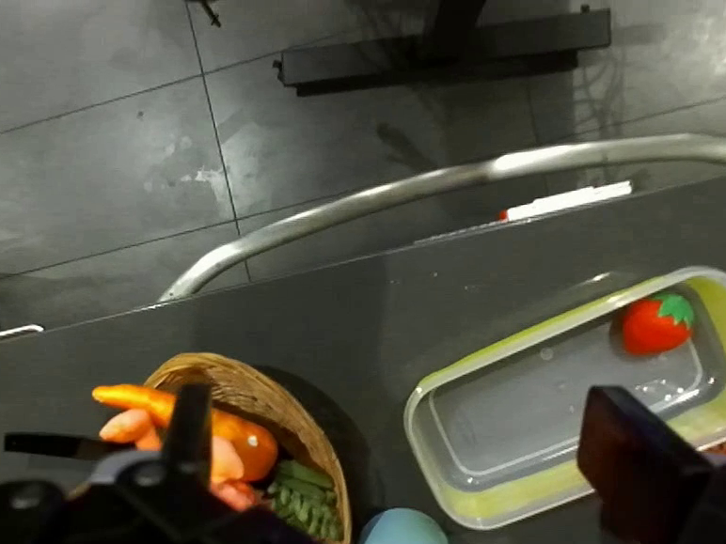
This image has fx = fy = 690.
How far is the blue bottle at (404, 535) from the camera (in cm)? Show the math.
Real size: about 6.7 cm
Edge pixels: (359, 539), (444, 532)
Size in pixels = sqrt((444 - 359)^2 + (539 - 532)^2) = 85 px
Distance from the camera = focal length * real size / size in pixels = 690 * 6.7 / 85 = 54.4 cm
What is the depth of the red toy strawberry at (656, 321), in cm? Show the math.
Real size: about 4.2 cm
Edge pixels: (651, 296), (663, 353)
Size in pixels = sqrt((663 - 651)^2 + (353 - 296)^2) = 58 px
Distance from the camera = focal length * real size / size in pixels = 690 * 4.2 / 58 = 50.0 cm
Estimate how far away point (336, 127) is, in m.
1.27
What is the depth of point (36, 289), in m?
1.37
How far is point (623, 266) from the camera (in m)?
0.52
